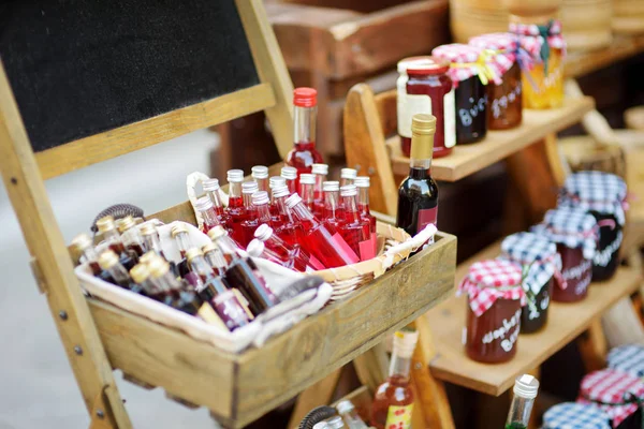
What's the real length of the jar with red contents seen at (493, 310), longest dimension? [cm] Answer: Approximately 12.5 cm.
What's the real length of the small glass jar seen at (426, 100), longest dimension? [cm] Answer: Approximately 11.8 cm.
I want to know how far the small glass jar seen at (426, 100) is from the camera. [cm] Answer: Approximately 136.8 cm.
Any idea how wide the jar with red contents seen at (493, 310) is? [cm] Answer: Approximately 6.4 cm.
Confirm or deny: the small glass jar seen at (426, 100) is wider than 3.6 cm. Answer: Yep.
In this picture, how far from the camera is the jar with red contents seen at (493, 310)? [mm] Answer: Approximately 1423 mm.
